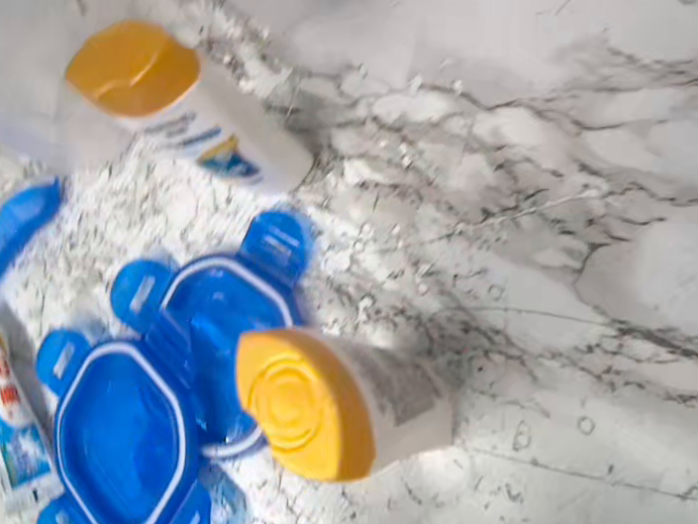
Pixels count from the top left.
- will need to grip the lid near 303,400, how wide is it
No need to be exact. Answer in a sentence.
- The width across the lid near 303,400 works out to 25 mm.
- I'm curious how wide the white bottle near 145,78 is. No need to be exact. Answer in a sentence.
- The white bottle near 145,78 has a width of 33 mm.
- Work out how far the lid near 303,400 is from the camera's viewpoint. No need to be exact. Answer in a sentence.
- The z-distance from the camera to the lid near 303,400 is 160 mm.
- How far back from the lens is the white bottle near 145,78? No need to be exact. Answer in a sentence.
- The white bottle near 145,78 lies at roughly 209 mm from the camera.
